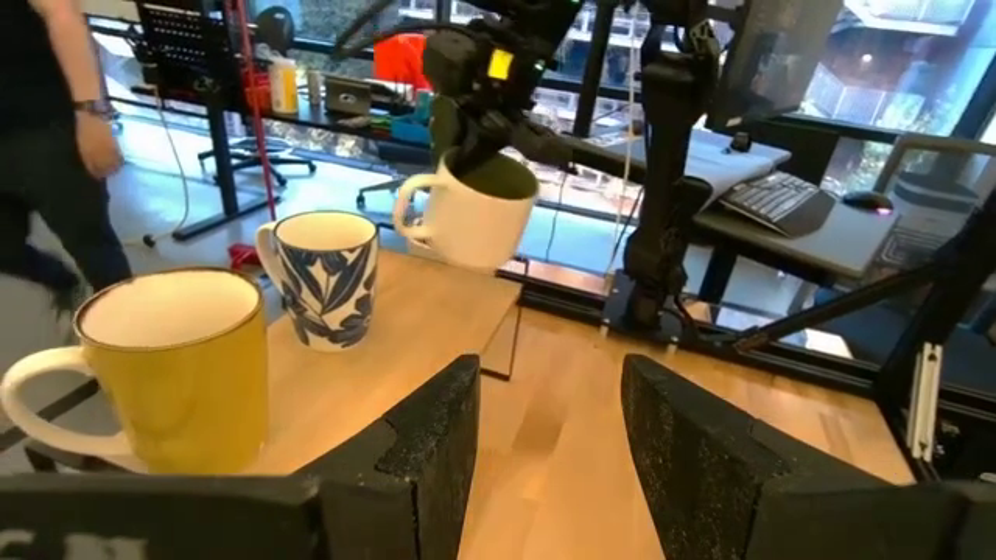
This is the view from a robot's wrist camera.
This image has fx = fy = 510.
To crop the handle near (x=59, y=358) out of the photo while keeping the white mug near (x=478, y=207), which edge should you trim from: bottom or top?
Bottom
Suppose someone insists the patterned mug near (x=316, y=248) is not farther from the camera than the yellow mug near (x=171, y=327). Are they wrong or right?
Wrong
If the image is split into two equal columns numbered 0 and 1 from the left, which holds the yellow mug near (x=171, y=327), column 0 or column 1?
Column 0
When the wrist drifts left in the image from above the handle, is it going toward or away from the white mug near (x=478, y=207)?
Away from
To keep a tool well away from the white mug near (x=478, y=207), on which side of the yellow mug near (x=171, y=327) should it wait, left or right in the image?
Left
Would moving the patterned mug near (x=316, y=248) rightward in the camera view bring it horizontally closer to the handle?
No
